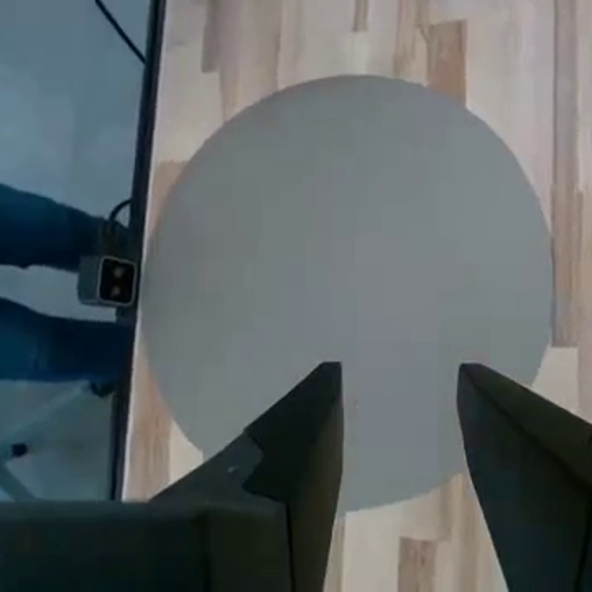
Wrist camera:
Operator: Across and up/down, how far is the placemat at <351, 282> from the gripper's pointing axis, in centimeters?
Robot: 1.4 cm to the left, 9.4 cm down
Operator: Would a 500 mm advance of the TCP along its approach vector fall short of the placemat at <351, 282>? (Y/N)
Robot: N
